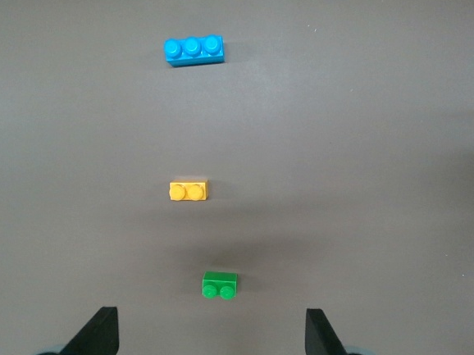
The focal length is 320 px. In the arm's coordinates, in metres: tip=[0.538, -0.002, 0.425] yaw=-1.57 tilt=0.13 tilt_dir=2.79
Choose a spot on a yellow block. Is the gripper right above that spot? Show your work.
Yellow block: pixel (183, 190)
Spot straight below the gripper: (238, 178)
Gap right in the picture ≈ -0.095 m
Gap up in the picture ≈ -0.012 m
Picture right, in the arm's axes = (cos(yaw), sin(yaw)) = (cos(-1.57), sin(-1.57)) = (0.001, -1.000)
Picture up, in the arm's axes = (-sin(yaw), cos(yaw)) = (1.000, 0.001)
Move = gap right × picture right + gap up × picture up = -0.095 × (0.001, -1.000) + (-0.012) × (1.000, 0.001) = (-0.012, 0.095) m
Target = tip + move = (0.538, -0.002) + (-0.012, 0.095) = (0.526, 0.093) m
Length of the move = √((-0.012)² + 0.095²) = 0.096 m
Lined up (within 0.02 m)? 0.096 ≥ 0.02, so no
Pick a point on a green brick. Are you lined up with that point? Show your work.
Green brick: pixel (217, 283)
Spot straight below the gripper: (238, 178)
Gap right in the picture ≈ -0.040 m
Gap up in the picture ≈ -0.186 m
Picture right, in the arm's axes = (cos(yaw), sin(yaw)) = (cos(-1.57), sin(-1.57)) = (0.001, -1.000)
Picture up, in the arm's axes = (-sin(yaw), cos(yaw)) = (1.000, 0.001)
Move = gap right × picture right + gap up × picture up = -0.040 × (0.001, -1.000) + (-0.186) × (1.000, 0.001) = (-0.186, 0.040) m
Target = tip + move = (0.538, -0.002) + (-0.186, 0.040) = (0.352, 0.038) m
Length of the move = √((-0.186)² + 0.040²) = 0.190 m
Lined up (within 0.02 m)? 0.190 ≥ 0.02, so no
